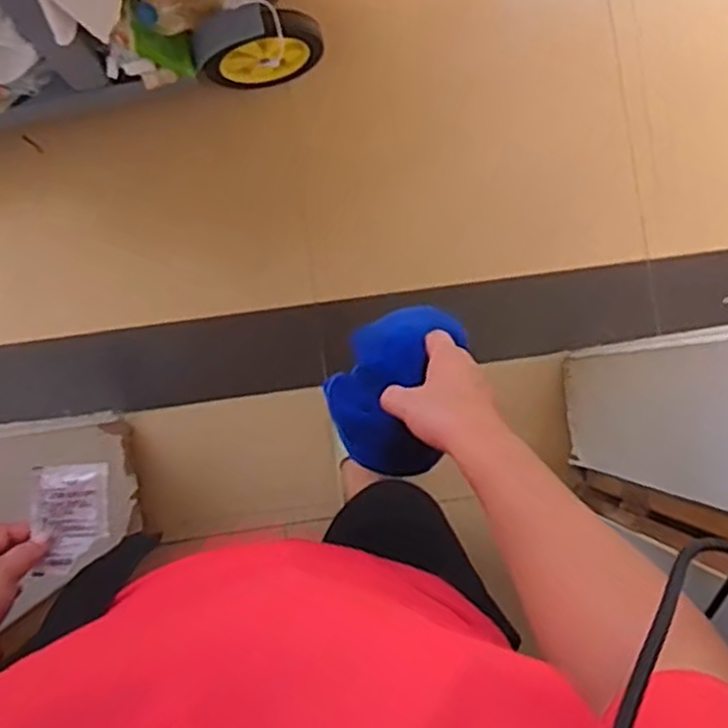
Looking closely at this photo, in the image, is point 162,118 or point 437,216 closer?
point 162,118

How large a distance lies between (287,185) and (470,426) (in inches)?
39.11

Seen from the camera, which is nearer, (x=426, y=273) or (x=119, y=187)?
(x=119, y=187)

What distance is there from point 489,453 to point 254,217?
102.8cm

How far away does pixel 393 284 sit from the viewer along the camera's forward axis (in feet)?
5.029

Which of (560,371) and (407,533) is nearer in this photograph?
(407,533)

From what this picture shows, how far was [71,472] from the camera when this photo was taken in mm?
626

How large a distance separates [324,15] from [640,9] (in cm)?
55.5

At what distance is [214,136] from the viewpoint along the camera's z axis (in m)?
1.347

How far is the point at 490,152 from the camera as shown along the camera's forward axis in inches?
56.13

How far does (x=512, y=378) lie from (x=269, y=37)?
26.78 inches

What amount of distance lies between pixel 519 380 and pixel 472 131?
0.462 m

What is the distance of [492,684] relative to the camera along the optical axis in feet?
0.879

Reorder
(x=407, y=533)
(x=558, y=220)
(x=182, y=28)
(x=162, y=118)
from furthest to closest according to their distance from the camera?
(x=558, y=220) → (x=162, y=118) → (x=182, y=28) → (x=407, y=533)

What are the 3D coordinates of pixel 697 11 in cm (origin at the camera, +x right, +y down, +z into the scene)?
(58.8, -62.2, 137.8)

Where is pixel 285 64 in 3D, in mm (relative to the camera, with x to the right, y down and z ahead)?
(-124, -474, 1234)

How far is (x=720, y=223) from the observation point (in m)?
1.371

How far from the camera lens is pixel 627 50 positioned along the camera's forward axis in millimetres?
1371

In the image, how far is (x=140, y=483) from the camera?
126.9 cm

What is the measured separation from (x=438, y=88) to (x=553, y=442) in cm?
65.6

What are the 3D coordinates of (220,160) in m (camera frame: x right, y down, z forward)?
(-0.254, -0.358, 1.377)

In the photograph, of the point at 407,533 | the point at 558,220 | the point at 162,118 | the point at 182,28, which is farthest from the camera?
the point at 558,220

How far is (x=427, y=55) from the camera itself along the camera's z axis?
1.370m
